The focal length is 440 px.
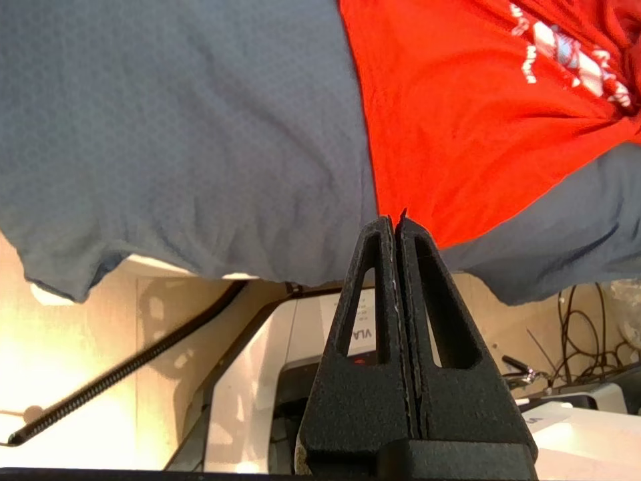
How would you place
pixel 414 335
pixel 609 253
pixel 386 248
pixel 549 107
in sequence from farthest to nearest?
pixel 609 253
pixel 549 107
pixel 386 248
pixel 414 335

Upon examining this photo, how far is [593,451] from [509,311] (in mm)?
869

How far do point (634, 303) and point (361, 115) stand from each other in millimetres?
1401

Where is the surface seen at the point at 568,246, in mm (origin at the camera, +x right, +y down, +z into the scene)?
(325, 8, 544)

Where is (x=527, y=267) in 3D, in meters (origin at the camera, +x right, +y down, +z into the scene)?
(0.308, 0.041, 0.625)

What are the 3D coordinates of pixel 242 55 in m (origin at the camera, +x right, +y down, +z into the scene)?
(-0.055, -0.132, 0.318)

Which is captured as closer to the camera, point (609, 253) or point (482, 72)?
point (482, 72)

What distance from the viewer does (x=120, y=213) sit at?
1.068 feet

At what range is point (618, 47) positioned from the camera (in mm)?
519

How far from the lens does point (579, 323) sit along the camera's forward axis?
1279 mm

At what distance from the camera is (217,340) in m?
0.863

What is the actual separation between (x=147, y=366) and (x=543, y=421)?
2.187 feet

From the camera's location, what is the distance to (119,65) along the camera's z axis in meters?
0.291

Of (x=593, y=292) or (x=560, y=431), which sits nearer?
(x=560, y=431)

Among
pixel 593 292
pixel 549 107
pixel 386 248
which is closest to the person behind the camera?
pixel 386 248

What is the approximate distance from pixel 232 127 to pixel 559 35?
1.323 feet

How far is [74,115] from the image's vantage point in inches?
11.38

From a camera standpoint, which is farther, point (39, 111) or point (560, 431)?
point (560, 431)

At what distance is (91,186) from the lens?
30.9 centimetres

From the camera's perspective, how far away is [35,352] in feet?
2.441

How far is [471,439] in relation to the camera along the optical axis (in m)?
0.066

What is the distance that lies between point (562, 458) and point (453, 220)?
22.3cm

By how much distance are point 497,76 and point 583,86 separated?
0.145m
